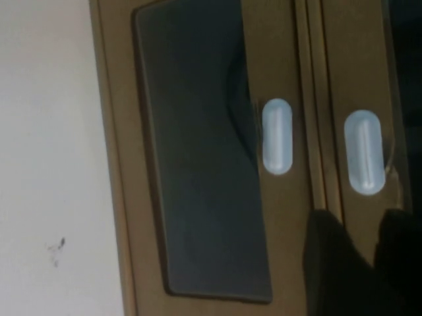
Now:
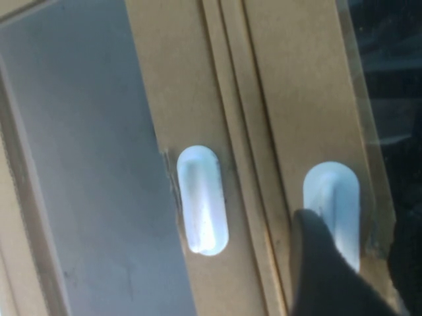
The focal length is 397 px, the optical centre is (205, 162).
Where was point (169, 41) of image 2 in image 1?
[267, 28]
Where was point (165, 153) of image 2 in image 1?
[255, 102]
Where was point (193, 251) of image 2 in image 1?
[266, 170]
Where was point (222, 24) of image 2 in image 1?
[306, 19]
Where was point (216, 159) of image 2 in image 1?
[290, 109]
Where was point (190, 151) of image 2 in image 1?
[273, 102]
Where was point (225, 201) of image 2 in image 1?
[293, 139]
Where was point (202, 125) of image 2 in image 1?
[283, 86]
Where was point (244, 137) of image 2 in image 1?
[312, 96]
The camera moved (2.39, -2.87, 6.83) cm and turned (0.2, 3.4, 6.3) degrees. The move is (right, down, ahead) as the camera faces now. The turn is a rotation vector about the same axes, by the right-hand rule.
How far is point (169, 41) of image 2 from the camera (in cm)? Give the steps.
Match in image 1: (267, 28)
Lens distortion: small
Corrected for the turn = (267, 28) rotated by (-0.2, -3.4, -6.3) degrees = (228, 26)
Shift in x = 228 − 169 = 59 px
Pixels from centre = 228 − 205 = 23 px
Depth = (focal length × move right − pixels from centre × move ahead) ÷ shift = (397 × 2.39 − 23 × 6.83) ÷ 59 = (948.83 − 157.09) ÷ 59 = 791.74 ÷ 59 = 13.4 cm
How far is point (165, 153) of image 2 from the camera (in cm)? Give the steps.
Match in image 1: (255, 102)
Lens distortion: small
Corrected for the turn = (255, 102) rotated by (-0.2, -3.4, -6.3) degrees = (224, 100)
Shift in x = 224 − 165 = 59 px
Pixels from centre = 224 − 205 = 19 px
Depth = (focal length × move right − pixels from centre × move ahead) ÷ shift = (397 × 2.39 − 19 × 6.83) ÷ 59 = (948.83 − 129.77) ÷ 59 = 819.06 ÷ 59 = 13.9 cm
